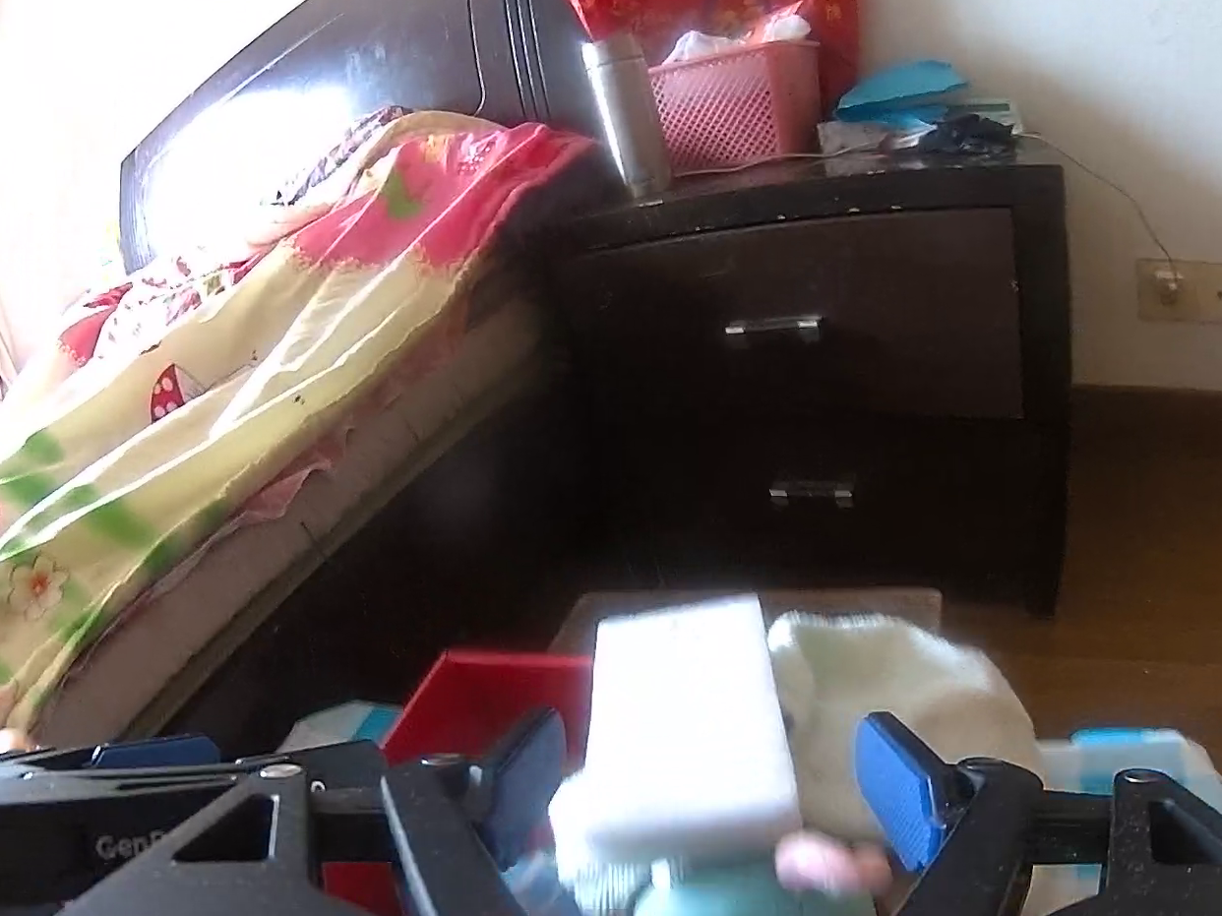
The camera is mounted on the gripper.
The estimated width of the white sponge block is 6 centimeters.
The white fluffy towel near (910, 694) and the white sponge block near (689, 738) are 10 centimeters apart.
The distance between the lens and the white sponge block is 20 centimeters.
